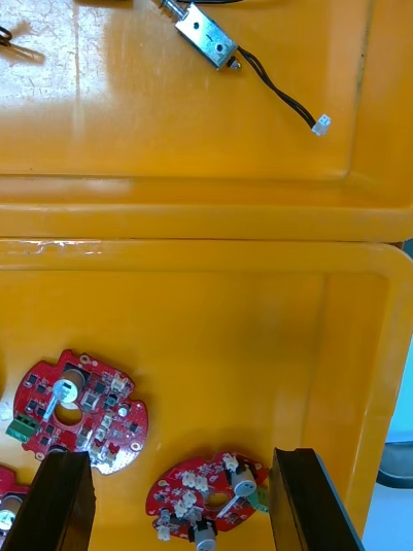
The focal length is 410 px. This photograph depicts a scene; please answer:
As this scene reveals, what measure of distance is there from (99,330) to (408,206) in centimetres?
18.5

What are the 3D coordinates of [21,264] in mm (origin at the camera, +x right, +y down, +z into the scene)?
(-81, -5, 172)

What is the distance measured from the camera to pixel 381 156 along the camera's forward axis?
209 mm

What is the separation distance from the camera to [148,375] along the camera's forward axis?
26.9cm

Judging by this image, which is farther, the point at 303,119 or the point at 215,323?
the point at 215,323

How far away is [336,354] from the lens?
248 mm

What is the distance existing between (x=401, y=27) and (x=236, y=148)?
95 mm

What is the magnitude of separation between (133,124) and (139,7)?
0.184ft

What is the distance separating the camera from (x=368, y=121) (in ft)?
0.72

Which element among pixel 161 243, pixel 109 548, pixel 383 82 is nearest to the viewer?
pixel 161 243

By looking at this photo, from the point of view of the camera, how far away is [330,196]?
202 millimetres

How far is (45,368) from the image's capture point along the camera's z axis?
0.844ft

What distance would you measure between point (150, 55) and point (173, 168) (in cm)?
5.9

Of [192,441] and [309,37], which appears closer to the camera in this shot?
[309,37]

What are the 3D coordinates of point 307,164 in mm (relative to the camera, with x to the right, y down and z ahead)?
(58, -64, 235)

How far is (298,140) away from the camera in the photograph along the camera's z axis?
0.23 meters

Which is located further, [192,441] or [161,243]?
[192,441]

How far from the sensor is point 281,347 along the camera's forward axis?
0.893 ft

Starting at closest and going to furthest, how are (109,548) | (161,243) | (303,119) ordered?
(161,243), (303,119), (109,548)

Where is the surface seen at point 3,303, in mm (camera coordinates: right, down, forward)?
(-125, 17, 243)

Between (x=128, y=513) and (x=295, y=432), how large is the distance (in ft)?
0.47

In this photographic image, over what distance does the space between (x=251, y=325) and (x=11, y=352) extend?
156 mm

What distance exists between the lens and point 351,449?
228mm
